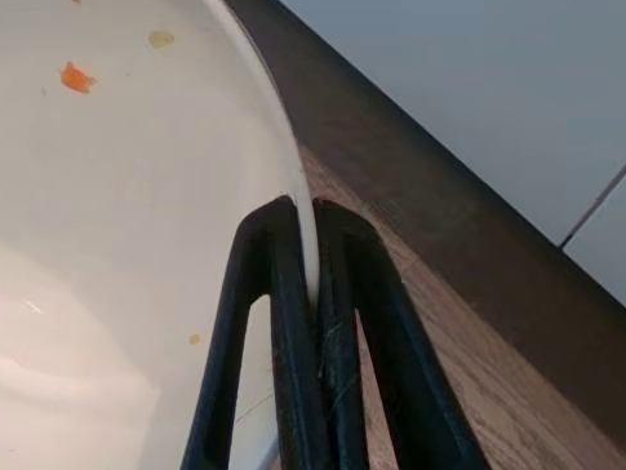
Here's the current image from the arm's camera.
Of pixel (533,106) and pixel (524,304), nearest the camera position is pixel (533,106).
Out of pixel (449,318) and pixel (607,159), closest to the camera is pixel (607,159).
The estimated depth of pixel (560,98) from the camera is 59.8 cm.
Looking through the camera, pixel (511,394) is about 76.9 cm away.
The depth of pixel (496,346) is 78.7 cm.
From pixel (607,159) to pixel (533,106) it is 6.5 cm.
